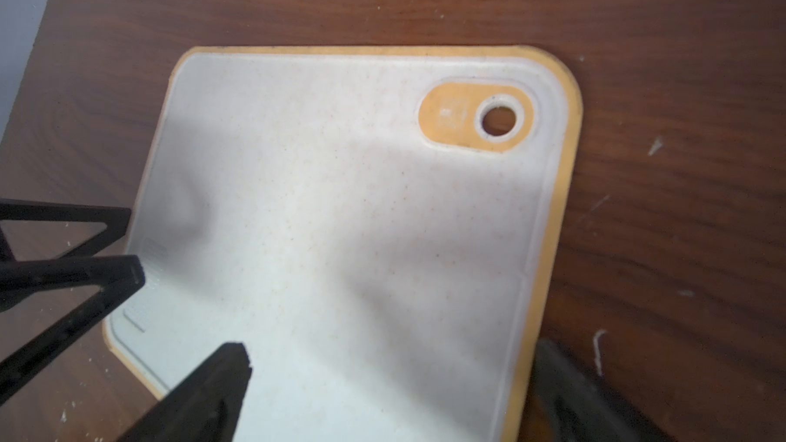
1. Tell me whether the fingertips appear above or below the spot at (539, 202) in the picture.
Below
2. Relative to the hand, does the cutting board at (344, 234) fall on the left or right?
Left
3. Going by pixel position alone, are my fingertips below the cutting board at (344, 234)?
Yes
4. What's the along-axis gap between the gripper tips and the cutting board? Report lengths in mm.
46 mm
